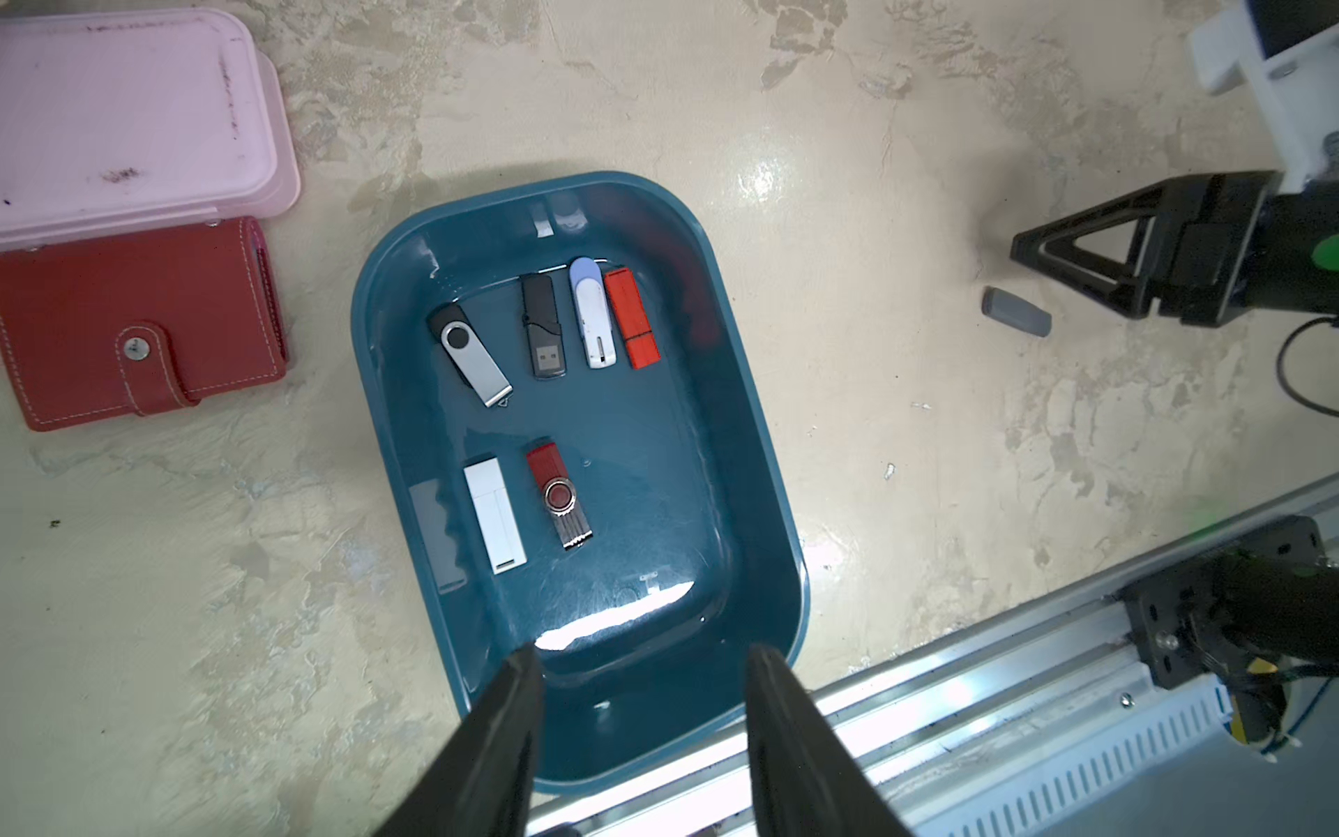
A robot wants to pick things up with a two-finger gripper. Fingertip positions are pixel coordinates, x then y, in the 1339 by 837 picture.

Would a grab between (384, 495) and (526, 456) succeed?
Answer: Yes

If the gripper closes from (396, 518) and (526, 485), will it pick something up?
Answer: Yes

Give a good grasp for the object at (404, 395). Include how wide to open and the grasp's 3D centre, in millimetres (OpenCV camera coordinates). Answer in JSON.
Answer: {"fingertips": [[616, 438], [766, 386]], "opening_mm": 88, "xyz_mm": [23, 2, 251]}

